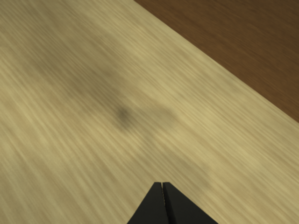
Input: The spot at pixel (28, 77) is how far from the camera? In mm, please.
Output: 218 mm
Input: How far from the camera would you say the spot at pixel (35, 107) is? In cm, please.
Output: 20.0 cm
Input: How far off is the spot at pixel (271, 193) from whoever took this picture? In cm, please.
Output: 19.8 cm
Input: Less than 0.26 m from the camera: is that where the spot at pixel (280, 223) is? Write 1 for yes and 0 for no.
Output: 1
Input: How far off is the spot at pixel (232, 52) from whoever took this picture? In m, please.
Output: 1.622 m
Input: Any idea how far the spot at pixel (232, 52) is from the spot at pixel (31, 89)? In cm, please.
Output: 173.2 cm
